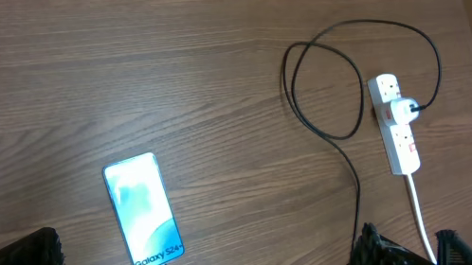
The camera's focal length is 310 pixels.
If a scanner moves across this frame right to left, which of the socket or the phone gets scanned earlier?
Answer: The socket
Moving the center of a region of interest from the phone over to the socket, is the horizontal move to the right or left?
Answer: Right
Sorting the socket and the phone by pixel row counted from the top, largest first, which ends up first in the list: the socket or the phone?
Answer: The phone
A curtain is lowered over the photo from its top edge. Which of the socket or the phone gets covered first?
Answer: The socket
